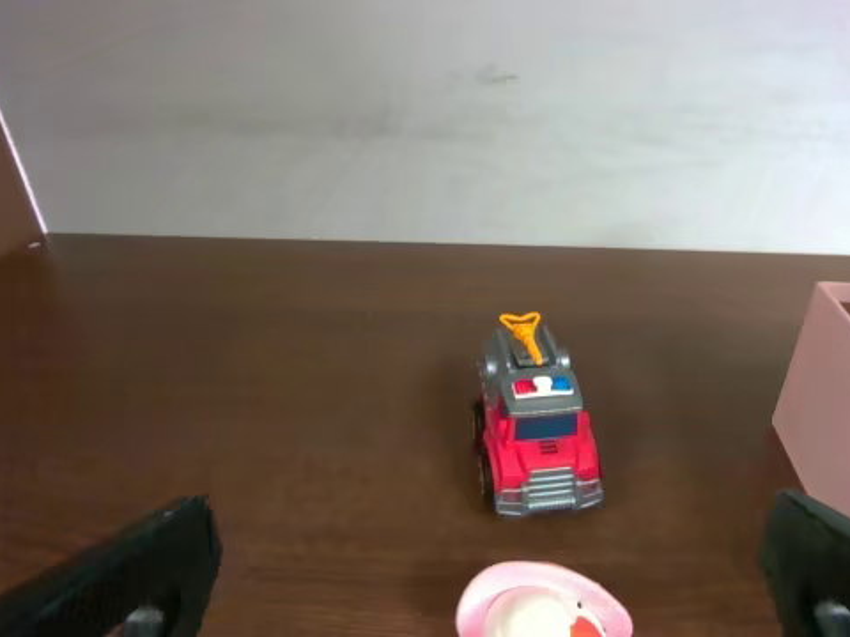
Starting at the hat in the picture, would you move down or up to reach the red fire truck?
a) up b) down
a) up

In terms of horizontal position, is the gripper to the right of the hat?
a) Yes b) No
b) No

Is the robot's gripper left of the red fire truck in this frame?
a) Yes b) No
a) Yes

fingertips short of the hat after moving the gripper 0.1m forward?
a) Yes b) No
b) No

